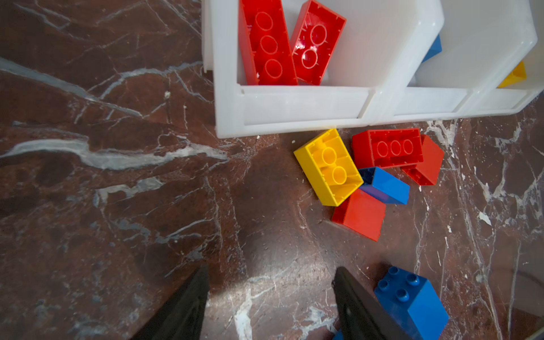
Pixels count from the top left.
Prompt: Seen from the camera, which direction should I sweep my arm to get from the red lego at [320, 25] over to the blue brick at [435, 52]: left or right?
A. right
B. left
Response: A

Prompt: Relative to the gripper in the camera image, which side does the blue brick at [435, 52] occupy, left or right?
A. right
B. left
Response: A

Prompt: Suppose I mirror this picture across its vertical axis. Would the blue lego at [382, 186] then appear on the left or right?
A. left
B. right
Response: A

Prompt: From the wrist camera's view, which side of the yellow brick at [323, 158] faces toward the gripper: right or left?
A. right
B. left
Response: B

